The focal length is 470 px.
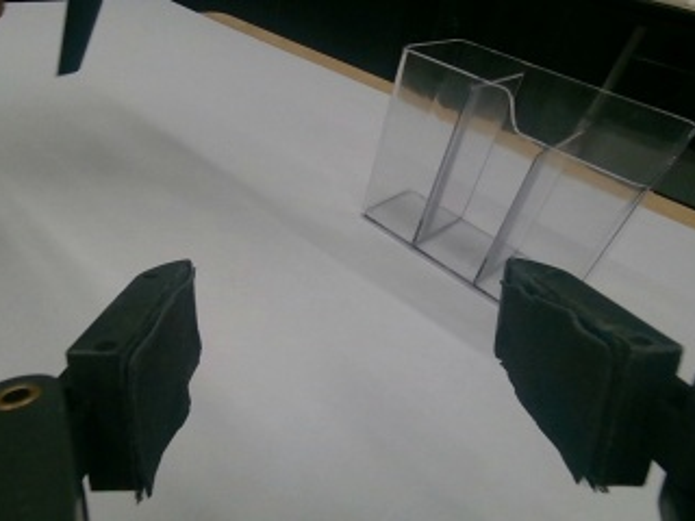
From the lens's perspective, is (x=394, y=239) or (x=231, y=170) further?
(x=231, y=170)

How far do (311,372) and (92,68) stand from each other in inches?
14.03

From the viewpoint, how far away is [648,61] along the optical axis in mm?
1479

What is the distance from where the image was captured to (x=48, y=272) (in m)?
0.20

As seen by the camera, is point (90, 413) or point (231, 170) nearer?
point (90, 413)

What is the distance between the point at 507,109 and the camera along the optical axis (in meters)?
0.21

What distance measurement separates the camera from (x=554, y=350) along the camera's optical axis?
0.271 ft

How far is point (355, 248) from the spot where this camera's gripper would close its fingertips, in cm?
15.8

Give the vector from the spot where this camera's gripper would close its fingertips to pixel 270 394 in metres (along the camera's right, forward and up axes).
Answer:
(-0.030, 0.071, -0.046)

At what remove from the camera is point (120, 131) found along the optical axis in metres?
0.32

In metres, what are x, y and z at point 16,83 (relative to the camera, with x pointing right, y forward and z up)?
(-0.256, 0.342, 0.137)

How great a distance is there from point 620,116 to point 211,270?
21.4 centimetres

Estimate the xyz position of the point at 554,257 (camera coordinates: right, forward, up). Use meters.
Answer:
(0.096, 0.229, 0.001)

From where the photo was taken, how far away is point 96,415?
63 millimetres

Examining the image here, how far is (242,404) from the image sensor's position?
6.98 inches

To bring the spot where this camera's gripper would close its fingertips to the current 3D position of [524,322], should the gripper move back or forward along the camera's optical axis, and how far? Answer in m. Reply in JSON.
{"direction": "back", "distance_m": 0.022}

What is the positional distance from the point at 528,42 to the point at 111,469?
5.850ft

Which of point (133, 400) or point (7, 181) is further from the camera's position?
point (7, 181)

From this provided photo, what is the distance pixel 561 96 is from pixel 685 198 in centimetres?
165.2

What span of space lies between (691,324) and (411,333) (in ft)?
0.57

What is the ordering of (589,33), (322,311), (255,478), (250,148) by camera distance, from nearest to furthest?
(255,478)
(322,311)
(250,148)
(589,33)

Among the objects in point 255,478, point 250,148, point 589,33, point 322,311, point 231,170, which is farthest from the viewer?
point 589,33

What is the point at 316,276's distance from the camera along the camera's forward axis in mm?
244

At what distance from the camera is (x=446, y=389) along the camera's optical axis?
20.6 cm

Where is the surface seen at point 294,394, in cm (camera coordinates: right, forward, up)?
(-2.1, 18.6, -5.3)

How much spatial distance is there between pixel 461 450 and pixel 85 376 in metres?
0.16

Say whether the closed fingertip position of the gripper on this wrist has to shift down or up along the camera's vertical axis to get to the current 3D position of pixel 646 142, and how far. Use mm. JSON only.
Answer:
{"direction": "up", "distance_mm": 62}
